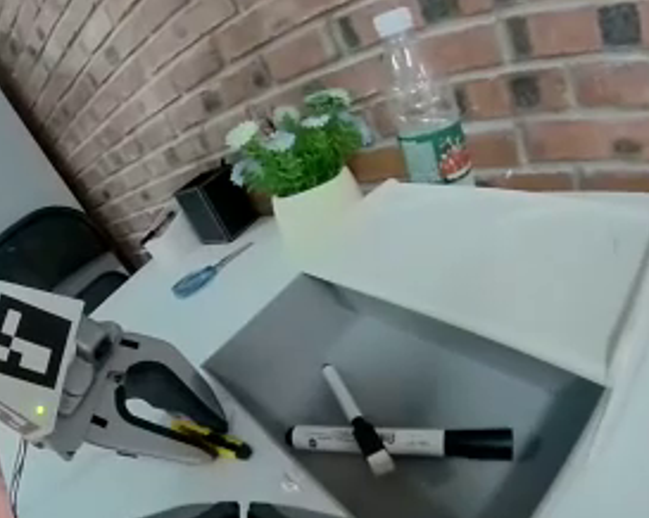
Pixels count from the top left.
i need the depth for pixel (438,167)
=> roughly 13.8 in
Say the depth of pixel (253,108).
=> roughly 22.0 in
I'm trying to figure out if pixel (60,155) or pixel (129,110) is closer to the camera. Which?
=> pixel (129,110)
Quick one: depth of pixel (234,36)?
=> roughly 19.4 in
